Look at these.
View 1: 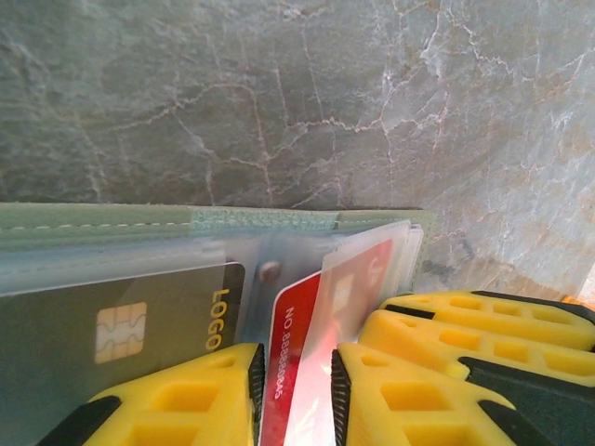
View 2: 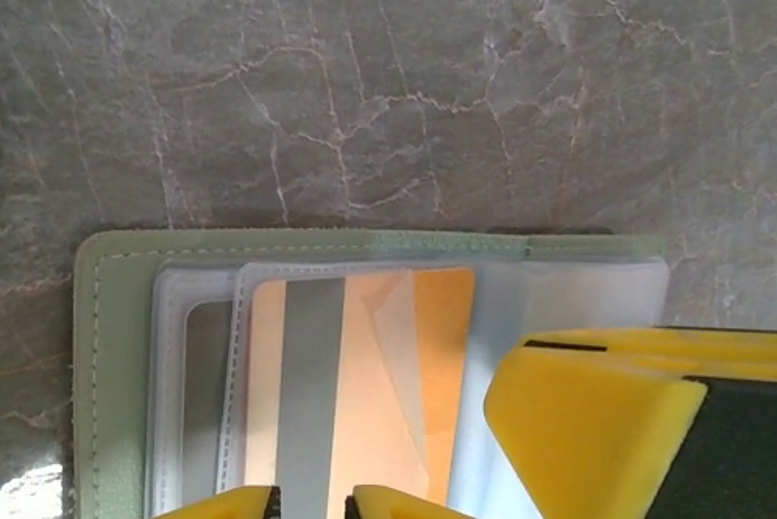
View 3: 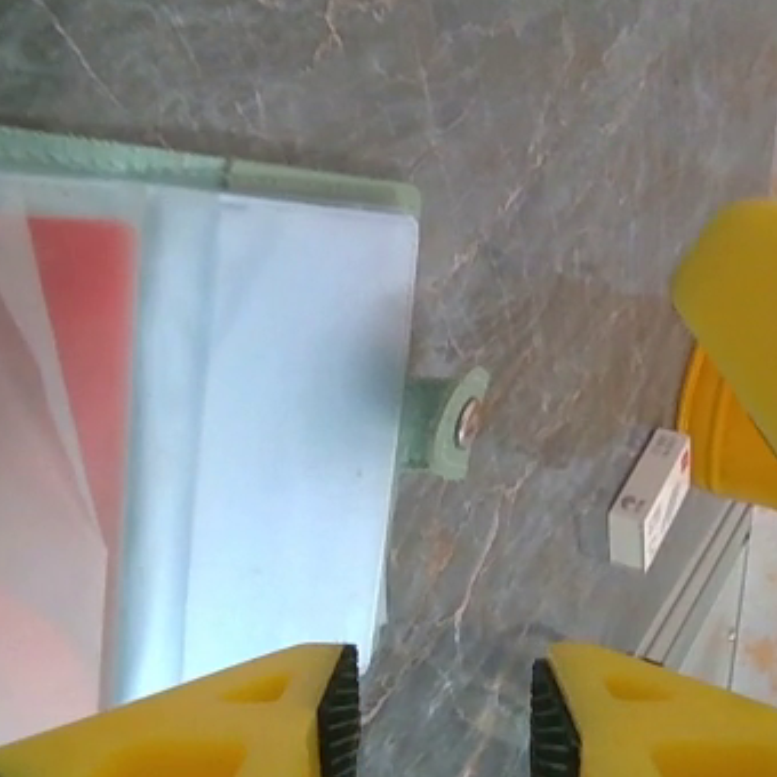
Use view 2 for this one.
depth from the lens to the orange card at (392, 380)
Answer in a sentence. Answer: The camera is 5.0 inches from the orange card at (392, 380).
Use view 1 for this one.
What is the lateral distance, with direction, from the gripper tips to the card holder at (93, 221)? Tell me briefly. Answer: Estimate: 1.4 inches to the left.
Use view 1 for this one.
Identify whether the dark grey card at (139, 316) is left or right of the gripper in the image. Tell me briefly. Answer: Left!
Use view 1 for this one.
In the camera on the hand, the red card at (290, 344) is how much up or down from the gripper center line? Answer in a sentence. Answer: The red card at (290, 344) is 0.2 inches up.
